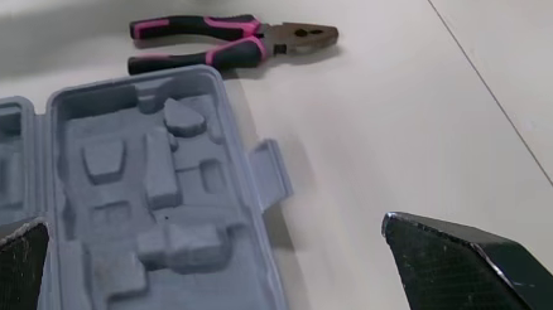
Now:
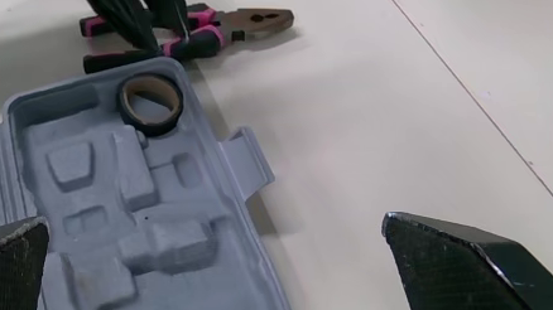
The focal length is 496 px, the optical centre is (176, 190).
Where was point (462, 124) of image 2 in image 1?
[500, 157]
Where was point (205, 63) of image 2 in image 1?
[245, 73]
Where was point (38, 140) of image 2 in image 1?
[77, 133]
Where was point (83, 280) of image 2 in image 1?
[100, 268]
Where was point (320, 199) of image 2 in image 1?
[339, 218]
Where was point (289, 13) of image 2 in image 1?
[335, 30]
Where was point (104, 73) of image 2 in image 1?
[145, 76]
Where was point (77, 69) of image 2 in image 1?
[122, 70]
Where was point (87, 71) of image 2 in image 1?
[131, 72]
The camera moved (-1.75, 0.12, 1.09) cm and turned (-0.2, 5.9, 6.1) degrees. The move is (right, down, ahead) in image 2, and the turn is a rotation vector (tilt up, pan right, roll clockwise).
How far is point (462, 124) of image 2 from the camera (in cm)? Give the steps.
In image 1: (500, 157)
Lens distortion: small
With the camera's turn undone = (500, 157) rotated by (0.2, -5.9, -6.1) degrees = (427, 128)
Shift in x = 427 - 462 = -35 px
Pixels from centre = 427 - 176 = 251 px
Depth = (focal length * move right - pixels from centre * move ahead) / shift = (496 * (-1.75) - 251 * 1.09) / (-35) = (-868 - 273.59) / (-35) = -1141.59 / (-35) = 32.6 cm
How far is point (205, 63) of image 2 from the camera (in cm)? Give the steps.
In image 1: (245, 73)
Lens distortion: small
With the camera's turn undone = (245, 73) rotated by (0.2, -5.9, -6.1) degrees = (181, 68)
Shift in x = 181 - 205 = -24 px
Pixels from centre = 181 - 176 = 5 px
Depth = (focal length * move right - pixels from centre * move ahead) / shift = (496 * (-1.75) - 5 * 1.09) / (-24) = (-868 - 5.45) / (-24) = -873.45 / (-24) = 36.4 cm
